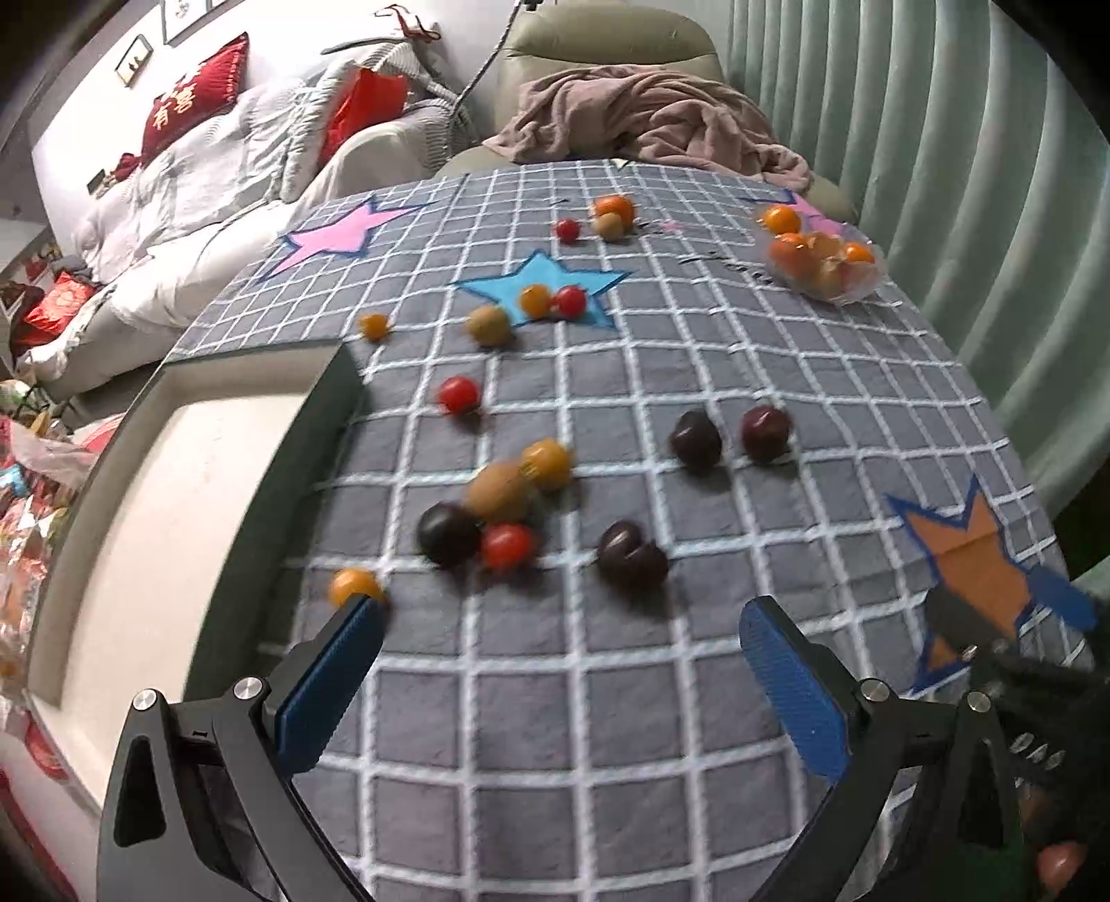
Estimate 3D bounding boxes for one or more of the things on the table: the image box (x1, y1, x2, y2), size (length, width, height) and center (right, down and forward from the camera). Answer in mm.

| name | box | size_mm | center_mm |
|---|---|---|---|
| red cherry tomato | [437, 376, 481, 415] | [19, 15, 17] | [-47, -24, 210] |

